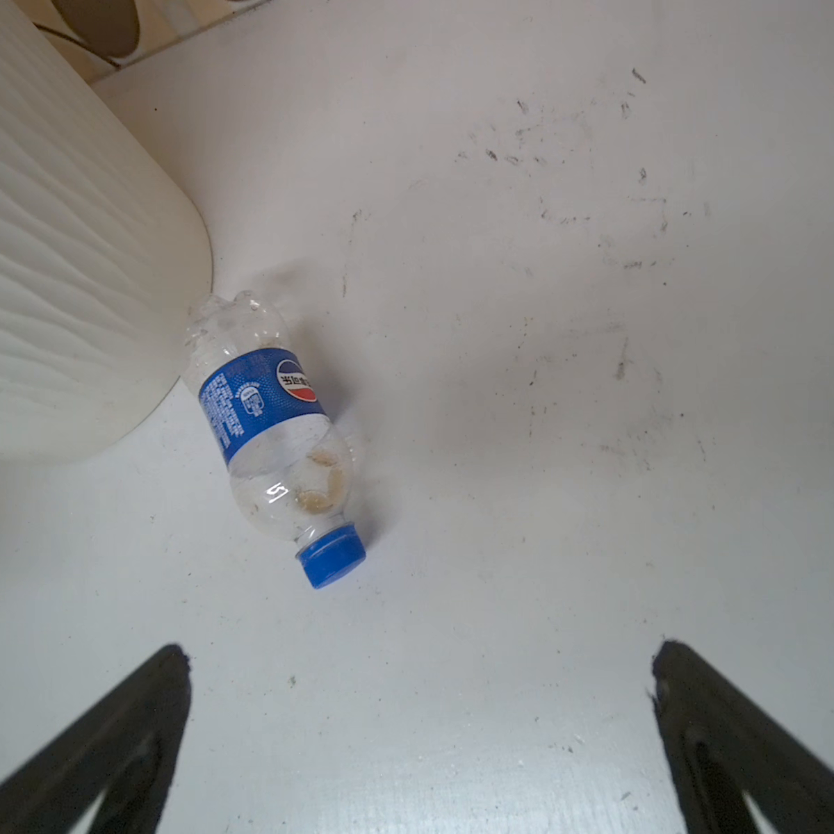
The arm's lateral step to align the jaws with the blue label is 8cm left.
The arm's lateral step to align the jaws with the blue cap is 4cm left.
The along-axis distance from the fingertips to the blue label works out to 15cm.
